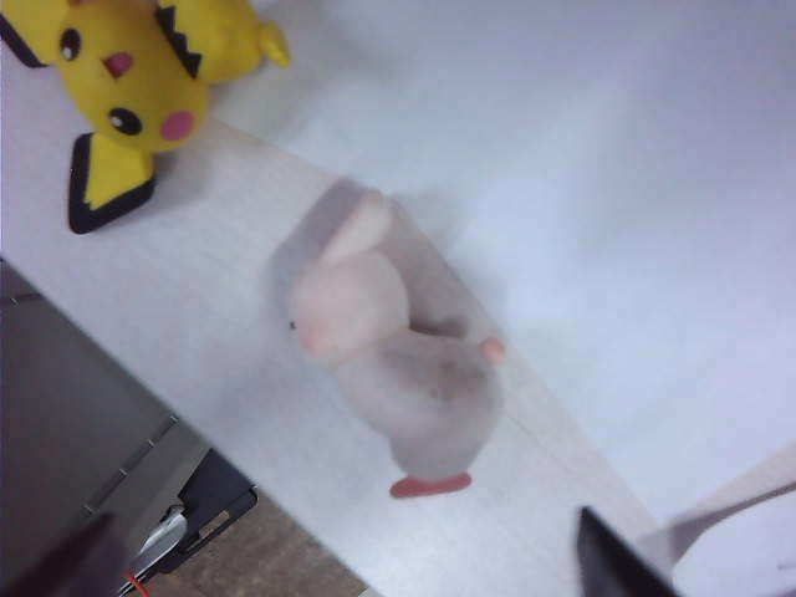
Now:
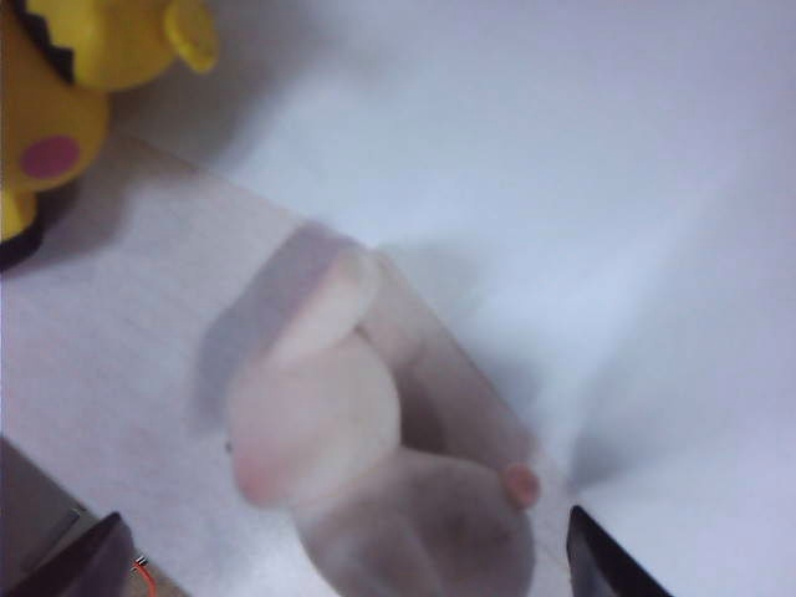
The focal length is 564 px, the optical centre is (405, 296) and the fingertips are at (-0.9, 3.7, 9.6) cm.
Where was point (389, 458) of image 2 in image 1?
[402, 329]
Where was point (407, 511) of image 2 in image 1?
[415, 357]
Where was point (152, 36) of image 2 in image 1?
[252, 46]
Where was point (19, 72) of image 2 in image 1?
[162, 69]
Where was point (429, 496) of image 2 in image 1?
[429, 350]
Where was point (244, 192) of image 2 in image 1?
[296, 158]
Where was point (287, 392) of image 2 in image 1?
[335, 279]
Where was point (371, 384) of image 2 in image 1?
[390, 278]
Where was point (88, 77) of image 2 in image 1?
[207, 73]
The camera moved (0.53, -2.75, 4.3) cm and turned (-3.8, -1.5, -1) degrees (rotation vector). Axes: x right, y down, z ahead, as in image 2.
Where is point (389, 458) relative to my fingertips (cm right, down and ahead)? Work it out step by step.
Match in image 1: (402, 329)
Lens distortion: small
With the camera's turn undone = (402, 329) rotated by (3.8, 1.5, 1) degrees = (417, 292)
Disparity in y = 292 - 458 = -166 px
Pixels from centre = 292 - 296 = -4 px
Depth = (focal length · move down - pixels from centre · move ahead) / disparity = (564 · (-2.75) - (-4) · 4.3) / (-166) = (-1551 - (-17.2)) / (-166) = -1533.8 / (-166) = 9.2 cm
Right of the camera = (x - centre x) · depth / focal length = (389 - 405) · 9.2 / 564 = -0.3 cm
Down from the camera = (y - centre y) · depth / focal length = (458 - 296) · 9.2 / 564 = 2.6 cm
Offset = (right, down, depth) - fingertips = (-0.3, 2.6, 9.2) - (-0.9, 3.7, 9.6) = (0.6, -1.1, -0.4) cm
Between the fingers? maybe
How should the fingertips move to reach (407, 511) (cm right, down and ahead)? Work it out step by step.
Match in image 1: (415, 357)
Lens distortion: small
With the camera's turn undone = (415, 357) rotated by (3.8, 1.5, 1) degrees = (429, 320)
Disparity in y = 320 - 511 = -191 px
Pixels from centre = 320 - 296 = 24 px
Depth = (focal length · move down - pixels from centre · move ahead) / disparity = (564 · (-2.75) - 24 · 4.3) / (-191) = (-1551 - 103.2) / (-191) = -1654.2 / (-191) = 8.7 cm
Right of the camera = (x - centre x) · depth / focal length = (407 - 405) · 8.7 / 564 = 0.0 cm
Down from the camera = (y - centre y) · depth / focal length = (511 - 296) · 8.7 / 564 = 3.3 cm
Offset = (right, down, depth) - fingertips = (0.0, 3.3, 8.7) - (-0.9, 3.7, 9.6) = (0.9, -0.4, -0.9) cm
Between the fingers? yes
